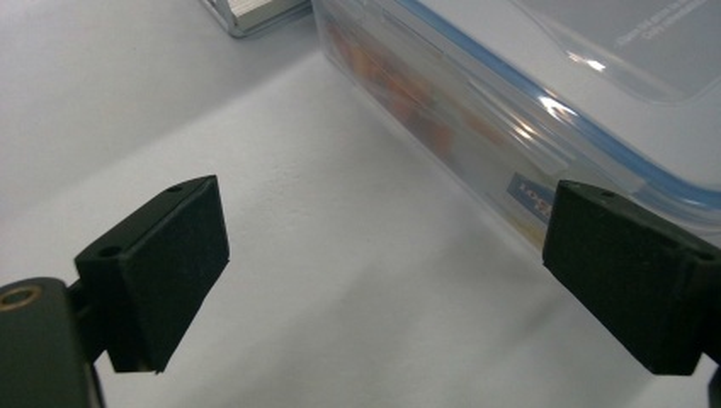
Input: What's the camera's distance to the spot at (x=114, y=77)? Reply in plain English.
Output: 8.3 inches or so.
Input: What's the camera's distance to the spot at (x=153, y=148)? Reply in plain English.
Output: 7.2 inches or so.
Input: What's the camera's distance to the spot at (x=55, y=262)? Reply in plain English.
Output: 6.1 inches or so.
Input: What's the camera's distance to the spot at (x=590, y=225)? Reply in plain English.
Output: 3.2 inches or so.
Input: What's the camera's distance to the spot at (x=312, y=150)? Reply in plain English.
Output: 6.8 inches or so.
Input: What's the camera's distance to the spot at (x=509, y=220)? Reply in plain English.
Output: 5.8 inches or so.
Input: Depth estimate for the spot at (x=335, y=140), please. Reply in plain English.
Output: Close to 6.9 inches.
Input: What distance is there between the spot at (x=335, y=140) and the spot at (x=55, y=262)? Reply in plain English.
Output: It's about 5.2 inches.
